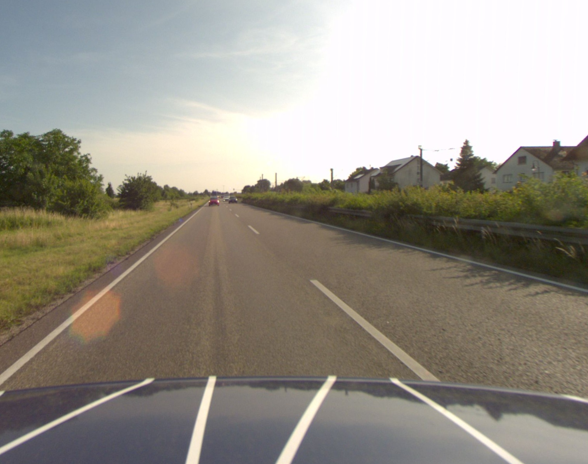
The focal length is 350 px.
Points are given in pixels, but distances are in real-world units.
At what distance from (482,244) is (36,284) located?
10330 millimetres

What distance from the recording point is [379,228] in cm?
1347

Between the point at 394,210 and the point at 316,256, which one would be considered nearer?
the point at 316,256

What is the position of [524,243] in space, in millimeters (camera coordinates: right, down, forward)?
(4570, 168, 8713)

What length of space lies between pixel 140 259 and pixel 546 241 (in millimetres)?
8942

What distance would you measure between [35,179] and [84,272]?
27711 millimetres

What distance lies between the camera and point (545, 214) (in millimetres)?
9271

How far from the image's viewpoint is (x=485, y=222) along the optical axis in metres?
9.98

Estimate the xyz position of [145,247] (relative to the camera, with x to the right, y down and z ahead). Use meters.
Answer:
(-5.32, 0.57, 11.82)

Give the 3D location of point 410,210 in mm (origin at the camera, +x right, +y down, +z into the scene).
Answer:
(3509, -758, 12542)

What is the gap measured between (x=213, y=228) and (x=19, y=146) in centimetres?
2859

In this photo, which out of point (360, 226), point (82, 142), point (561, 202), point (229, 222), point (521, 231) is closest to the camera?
point (521, 231)

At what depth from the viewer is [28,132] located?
33.8 m

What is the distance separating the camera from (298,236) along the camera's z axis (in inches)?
559

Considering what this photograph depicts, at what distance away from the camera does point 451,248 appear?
10.1m

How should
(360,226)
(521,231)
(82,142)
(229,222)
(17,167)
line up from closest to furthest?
(521,231)
(360,226)
(229,222)
(17,167)
(82,142)

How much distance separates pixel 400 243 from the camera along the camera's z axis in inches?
482

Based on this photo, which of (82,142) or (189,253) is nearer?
(189,253)

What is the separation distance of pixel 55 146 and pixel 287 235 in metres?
34.3

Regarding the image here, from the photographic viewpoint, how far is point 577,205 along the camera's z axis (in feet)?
29.0

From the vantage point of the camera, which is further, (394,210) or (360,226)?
(360,226)

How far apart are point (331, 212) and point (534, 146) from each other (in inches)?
2340

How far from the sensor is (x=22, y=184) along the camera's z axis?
30997 millimetres
